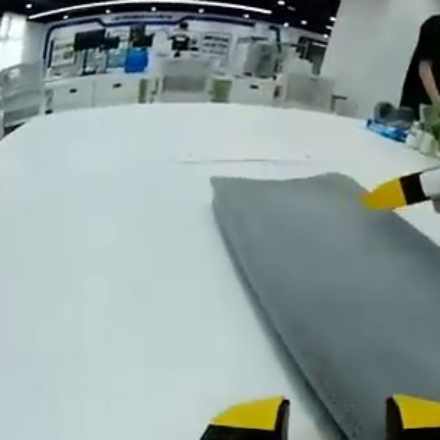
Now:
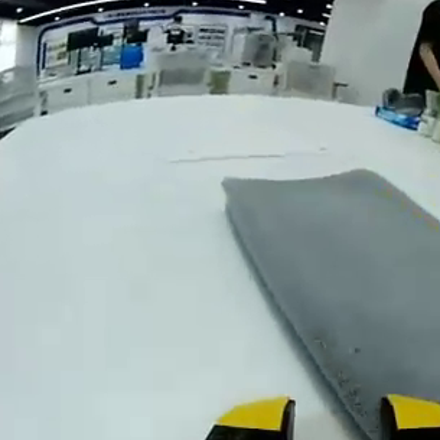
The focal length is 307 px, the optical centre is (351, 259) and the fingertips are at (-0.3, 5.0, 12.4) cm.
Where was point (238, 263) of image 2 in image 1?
[225, 263]
